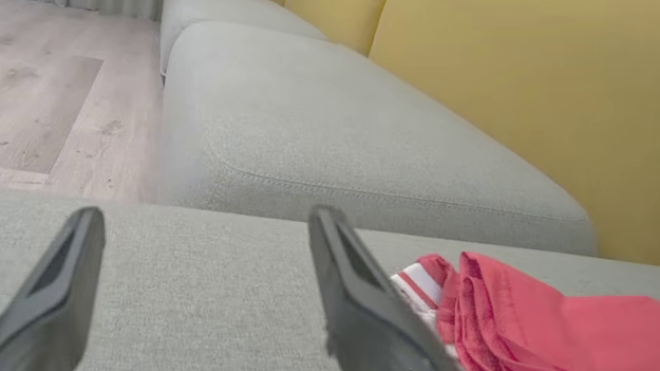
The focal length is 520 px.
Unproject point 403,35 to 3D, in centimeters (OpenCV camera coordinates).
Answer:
(19.2, -40.9, 148.4)

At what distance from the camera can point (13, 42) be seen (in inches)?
79.73

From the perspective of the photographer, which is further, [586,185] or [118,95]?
[118,95]

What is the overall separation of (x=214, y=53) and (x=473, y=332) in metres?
0.927

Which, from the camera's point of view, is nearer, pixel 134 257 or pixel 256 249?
pixel 134 257

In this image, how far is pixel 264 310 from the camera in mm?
293

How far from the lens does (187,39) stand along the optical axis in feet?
4.189

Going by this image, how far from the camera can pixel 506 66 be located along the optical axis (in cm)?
109.2

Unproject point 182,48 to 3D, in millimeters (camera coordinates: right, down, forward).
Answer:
(-363, -344, 1238)

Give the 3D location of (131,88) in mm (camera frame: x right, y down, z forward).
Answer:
(-747, -374, 1858)

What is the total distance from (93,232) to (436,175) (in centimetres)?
63.8

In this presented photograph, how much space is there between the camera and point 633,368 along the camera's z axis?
0.878 ft

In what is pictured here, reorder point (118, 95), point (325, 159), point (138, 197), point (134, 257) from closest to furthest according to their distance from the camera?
point (134, 257) < point (325, 159) < point (138, 197) < point (118, 95)

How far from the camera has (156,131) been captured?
152.5 cm

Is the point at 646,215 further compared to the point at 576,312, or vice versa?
the point at 646,215

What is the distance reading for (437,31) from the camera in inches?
52.78

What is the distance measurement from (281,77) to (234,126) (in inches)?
10.69

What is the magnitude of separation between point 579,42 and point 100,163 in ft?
3.365

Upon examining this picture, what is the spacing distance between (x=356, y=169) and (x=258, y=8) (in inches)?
61.51

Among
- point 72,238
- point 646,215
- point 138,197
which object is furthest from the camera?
point 138,197

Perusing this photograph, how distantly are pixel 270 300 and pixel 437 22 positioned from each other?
1180 mm

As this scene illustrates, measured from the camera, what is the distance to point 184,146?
27.42 inches

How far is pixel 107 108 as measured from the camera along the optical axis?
1596 millimetres
